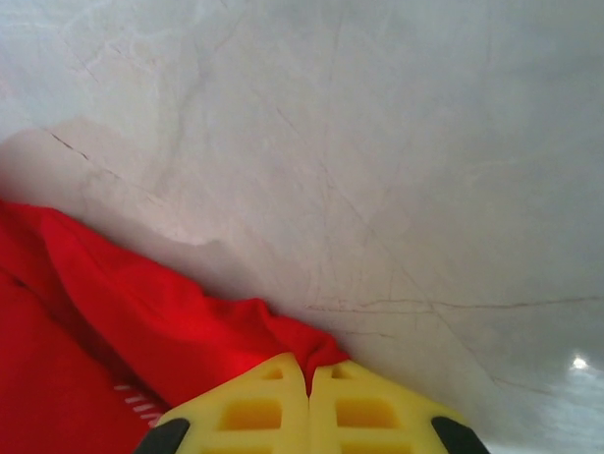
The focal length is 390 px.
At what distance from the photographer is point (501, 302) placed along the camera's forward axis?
0.210 feet

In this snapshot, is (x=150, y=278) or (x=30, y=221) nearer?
(x=150, y=278)

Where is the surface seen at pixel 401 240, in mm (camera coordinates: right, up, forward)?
(18, -2, 69)

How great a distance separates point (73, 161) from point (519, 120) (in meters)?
0.120

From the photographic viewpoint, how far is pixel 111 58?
0.091m

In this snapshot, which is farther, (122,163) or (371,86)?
(122,163)

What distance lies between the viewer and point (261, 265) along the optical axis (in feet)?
0.301

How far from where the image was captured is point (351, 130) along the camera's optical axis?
6.6 centimetres

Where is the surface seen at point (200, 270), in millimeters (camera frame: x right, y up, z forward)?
(-28, -12, 106)

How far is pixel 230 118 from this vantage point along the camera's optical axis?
0.079 metres

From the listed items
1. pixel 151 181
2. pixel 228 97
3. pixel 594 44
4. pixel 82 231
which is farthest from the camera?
pixel 82 231

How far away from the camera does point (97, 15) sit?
0.087m

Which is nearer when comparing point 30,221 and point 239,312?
point 239,312

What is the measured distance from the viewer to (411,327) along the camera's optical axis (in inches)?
2.99

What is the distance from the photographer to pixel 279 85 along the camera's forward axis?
70 millimetres

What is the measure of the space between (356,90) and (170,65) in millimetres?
43

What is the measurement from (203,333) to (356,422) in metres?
0.045

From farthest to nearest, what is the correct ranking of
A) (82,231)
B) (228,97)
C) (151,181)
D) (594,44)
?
(82,231) → (151,181) → (228,97) → (594,44)

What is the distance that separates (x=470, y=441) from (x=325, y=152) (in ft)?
0.169

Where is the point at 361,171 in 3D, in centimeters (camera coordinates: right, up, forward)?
(1.1, 1.0, 6.8)

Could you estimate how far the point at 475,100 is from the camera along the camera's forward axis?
0.178 ft

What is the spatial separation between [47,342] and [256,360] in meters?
0.079
